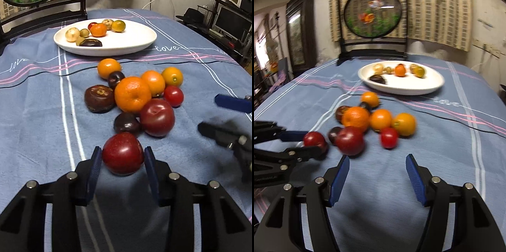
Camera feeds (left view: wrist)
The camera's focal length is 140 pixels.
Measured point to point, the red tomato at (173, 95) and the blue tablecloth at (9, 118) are 241 mm apart.
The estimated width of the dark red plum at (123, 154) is 36 mm.
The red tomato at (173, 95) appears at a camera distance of 179 mm.
